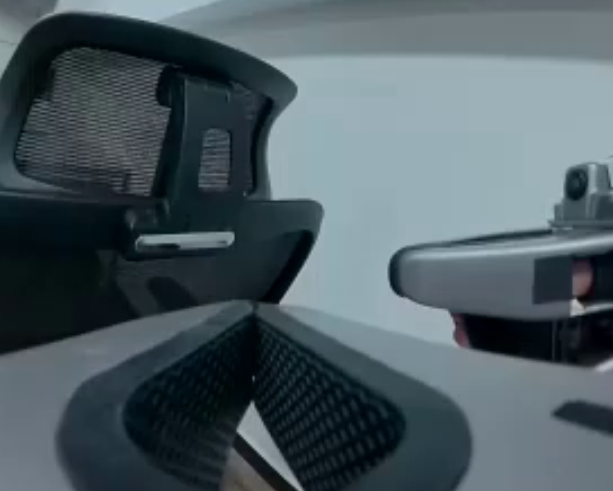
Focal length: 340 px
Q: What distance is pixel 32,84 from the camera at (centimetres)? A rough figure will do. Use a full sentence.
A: The distance between the lens and pixel 32,84 is 18 centimetres.
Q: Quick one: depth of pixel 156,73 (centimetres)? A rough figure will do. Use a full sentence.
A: The estimated depth of pixel 156,73 from the camera is 22 centimetres.
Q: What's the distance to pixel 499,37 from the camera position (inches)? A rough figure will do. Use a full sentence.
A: The camera sees pixel 499,37 at a depth of 23 inches.
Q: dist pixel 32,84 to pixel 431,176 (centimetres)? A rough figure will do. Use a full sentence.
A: Going straight from pixel 32,84 to pixel 431,176 covers 72 centimetres.
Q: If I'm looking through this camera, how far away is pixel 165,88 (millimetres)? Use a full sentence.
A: Seen from the camera, pixel 165,88 lies at a depth of 230 millimetres.
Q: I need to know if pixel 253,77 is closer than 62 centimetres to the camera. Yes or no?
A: Yes.
